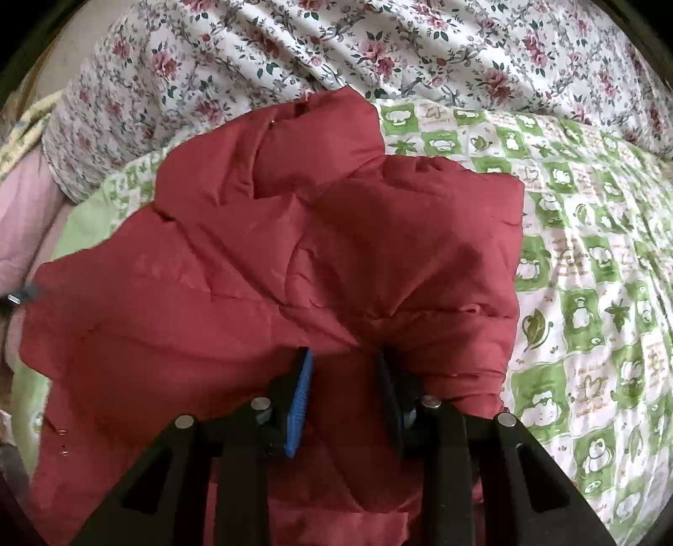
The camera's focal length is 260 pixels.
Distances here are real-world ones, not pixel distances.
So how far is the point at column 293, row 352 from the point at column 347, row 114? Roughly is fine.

about 190 mm

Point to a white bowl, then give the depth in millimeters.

I can't answer that: there isn't a white bowl in the photo.

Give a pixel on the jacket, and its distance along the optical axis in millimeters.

column 295, row 235, 134 mm

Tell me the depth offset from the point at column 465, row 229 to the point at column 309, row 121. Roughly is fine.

about 83 mm

